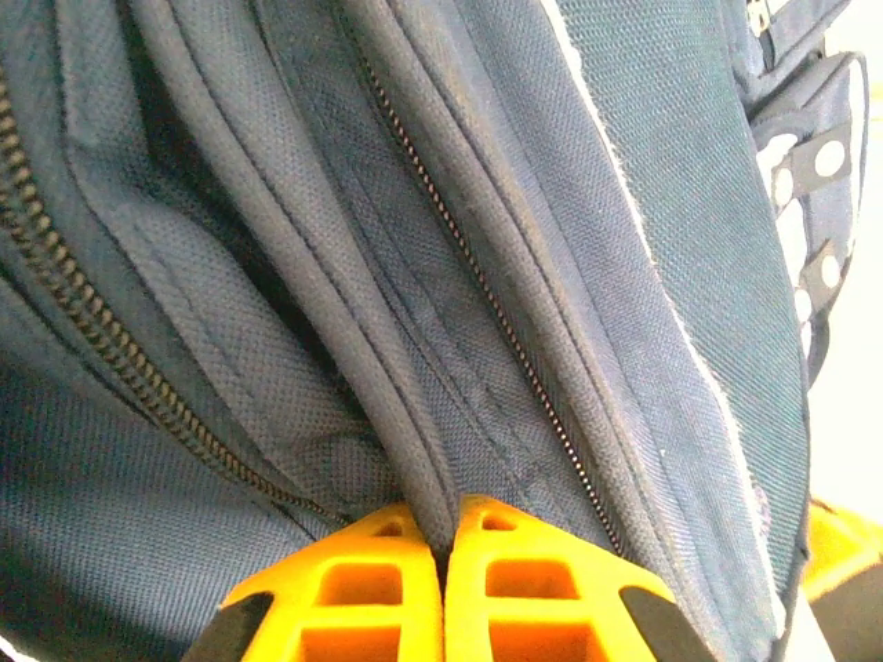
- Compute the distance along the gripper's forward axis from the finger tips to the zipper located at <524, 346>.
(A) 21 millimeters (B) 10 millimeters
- B
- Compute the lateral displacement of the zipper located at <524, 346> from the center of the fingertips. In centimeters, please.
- right: 1.4 centimeters
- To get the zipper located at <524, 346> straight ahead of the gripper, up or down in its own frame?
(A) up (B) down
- A
